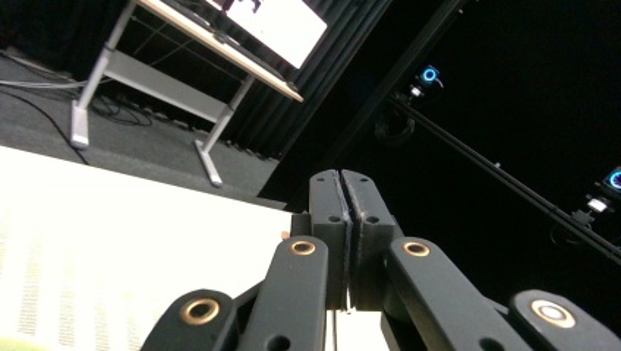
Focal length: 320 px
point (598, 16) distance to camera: 121.8 cm
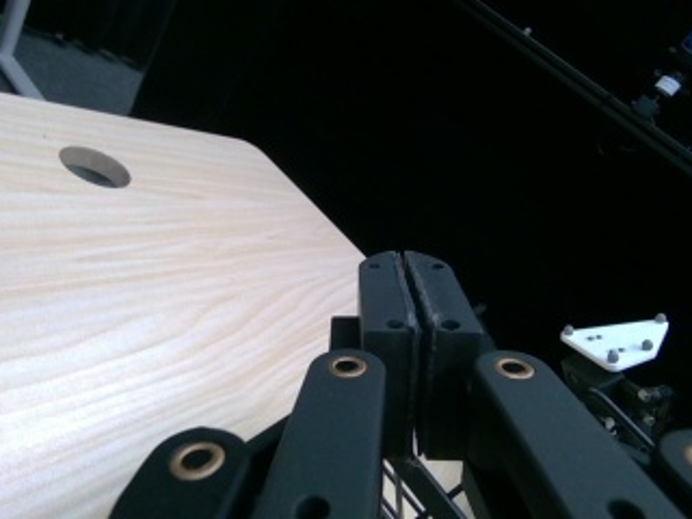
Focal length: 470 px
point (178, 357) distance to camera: 26.3 cm
